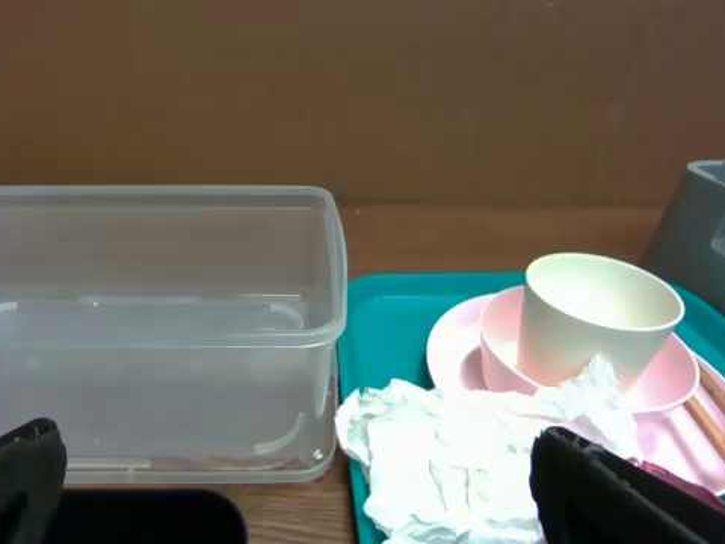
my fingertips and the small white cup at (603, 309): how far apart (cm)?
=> My estimate: 27.1 cm.
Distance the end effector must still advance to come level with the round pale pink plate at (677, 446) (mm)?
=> It's 139 mm.
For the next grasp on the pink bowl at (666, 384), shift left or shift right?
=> From what I can see, right.
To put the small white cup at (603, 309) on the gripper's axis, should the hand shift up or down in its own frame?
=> Move the gripper down.
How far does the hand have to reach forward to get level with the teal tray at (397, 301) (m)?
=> Around 0.299 m to go.
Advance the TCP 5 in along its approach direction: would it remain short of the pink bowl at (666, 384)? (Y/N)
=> Y
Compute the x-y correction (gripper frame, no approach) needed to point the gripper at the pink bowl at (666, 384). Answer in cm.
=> Move the gripper 21.7 cm to the right and 11.3 cm down.
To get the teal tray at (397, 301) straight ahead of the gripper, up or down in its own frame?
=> Shift down.
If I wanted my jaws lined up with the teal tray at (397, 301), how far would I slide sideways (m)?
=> It comes to 0.084 m to the right.
